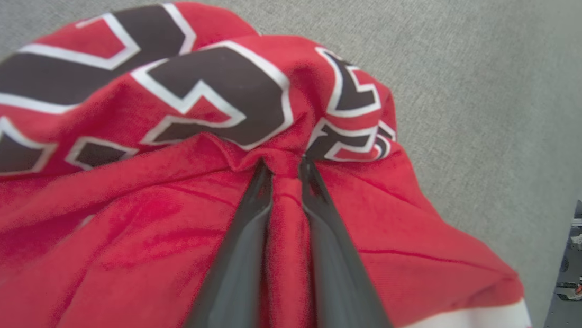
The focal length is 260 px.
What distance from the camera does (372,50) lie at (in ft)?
0.485

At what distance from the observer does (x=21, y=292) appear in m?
0.072

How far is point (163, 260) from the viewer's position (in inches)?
3.18

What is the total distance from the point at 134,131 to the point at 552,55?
0.271 meters

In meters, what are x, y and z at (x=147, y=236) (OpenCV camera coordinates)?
(-0.046, 0.023, 0.080)

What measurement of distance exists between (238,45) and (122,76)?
0.031 metres

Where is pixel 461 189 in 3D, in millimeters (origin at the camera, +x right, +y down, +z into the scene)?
(89, 13, 139)

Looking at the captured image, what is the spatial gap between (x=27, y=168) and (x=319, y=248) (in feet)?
0.292

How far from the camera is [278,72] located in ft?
0.225

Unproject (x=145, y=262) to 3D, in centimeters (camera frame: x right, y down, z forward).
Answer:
(-4.5, 3.0, 7.9)

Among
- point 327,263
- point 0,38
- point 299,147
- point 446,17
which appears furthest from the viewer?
point 446,17

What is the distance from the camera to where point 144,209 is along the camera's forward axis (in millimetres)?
85

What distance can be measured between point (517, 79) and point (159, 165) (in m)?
0.217

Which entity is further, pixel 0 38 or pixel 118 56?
pixel 0 38

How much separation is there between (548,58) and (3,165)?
0.301 metres

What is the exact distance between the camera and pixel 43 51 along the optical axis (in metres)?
0.063

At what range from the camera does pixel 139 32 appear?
6.8 centimetres

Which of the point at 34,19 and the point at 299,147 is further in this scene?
the point at 34,19

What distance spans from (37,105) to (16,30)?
11.2cm

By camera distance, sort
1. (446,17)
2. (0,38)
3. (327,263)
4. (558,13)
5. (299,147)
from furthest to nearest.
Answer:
1. (558,13)
2. (446,17)
3. (0,38)
4. (299,147)
5. (327,263)

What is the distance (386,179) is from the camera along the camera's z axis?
0.105m

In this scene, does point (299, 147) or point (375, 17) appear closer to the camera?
point (299, 147)

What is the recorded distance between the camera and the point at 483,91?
15.9cm
